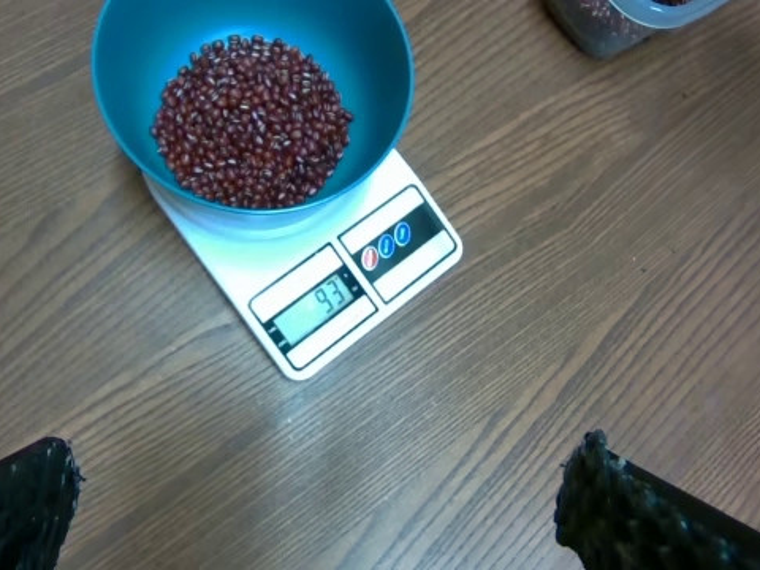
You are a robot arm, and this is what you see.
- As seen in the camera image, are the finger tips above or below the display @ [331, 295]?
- In the camera image, the finger tips are below the display @ [331, 295].
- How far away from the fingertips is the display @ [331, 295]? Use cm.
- It's 24 cm.
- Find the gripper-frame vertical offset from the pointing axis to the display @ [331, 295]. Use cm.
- It's 8 cm down.
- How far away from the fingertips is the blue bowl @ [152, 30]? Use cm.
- It's 28 cm.
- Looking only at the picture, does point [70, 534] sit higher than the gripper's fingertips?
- No.
